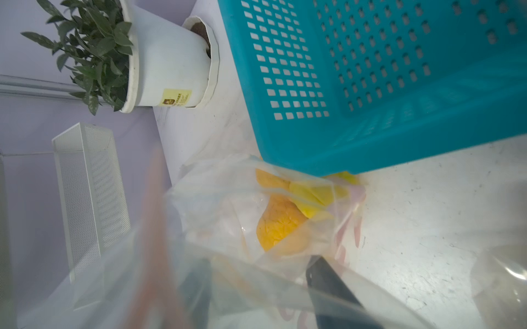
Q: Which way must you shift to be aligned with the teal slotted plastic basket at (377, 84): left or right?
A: right
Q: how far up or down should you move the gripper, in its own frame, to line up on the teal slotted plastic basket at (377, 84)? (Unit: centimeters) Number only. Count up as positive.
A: 7.0
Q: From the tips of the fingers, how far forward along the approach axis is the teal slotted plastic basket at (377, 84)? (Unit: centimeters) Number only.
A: 13.1
